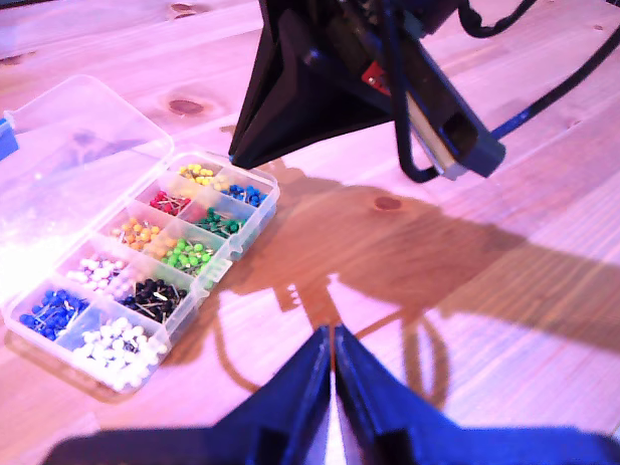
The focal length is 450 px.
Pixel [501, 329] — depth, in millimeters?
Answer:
The distance from the camera to pixel [501, 329] is 214 millimeters.
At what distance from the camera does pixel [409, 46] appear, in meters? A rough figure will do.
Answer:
The camera is separated from pixel [409, 46] by 0.15 meters.
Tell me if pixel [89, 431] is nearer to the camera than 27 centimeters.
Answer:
Yes.
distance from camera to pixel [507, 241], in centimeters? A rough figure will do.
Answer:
From the lens, pixel [507, 241] is about 25 centimeters away.
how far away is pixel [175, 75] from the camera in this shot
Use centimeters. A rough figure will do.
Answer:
From the lens, pixel [175, 75] is about 33 centimeters away.
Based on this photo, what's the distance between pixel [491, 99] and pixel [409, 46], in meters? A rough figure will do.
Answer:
The distance from pixel [491, 99] to pixel [409, 46] is 0.23 meters.
